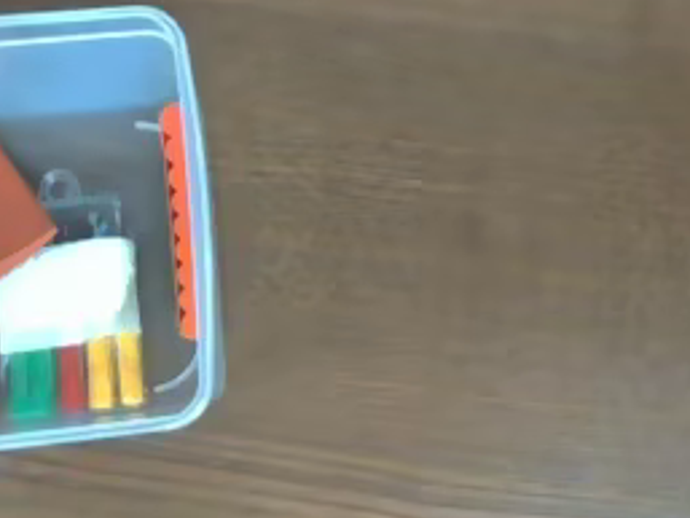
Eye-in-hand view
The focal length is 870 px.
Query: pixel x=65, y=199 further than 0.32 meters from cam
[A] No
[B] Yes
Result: B
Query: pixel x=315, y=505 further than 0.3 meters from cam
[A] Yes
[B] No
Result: A
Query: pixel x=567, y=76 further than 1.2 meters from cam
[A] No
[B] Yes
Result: A
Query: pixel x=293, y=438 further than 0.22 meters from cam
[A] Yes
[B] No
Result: A
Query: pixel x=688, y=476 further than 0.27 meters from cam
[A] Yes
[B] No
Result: A
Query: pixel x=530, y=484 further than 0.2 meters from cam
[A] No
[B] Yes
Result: B
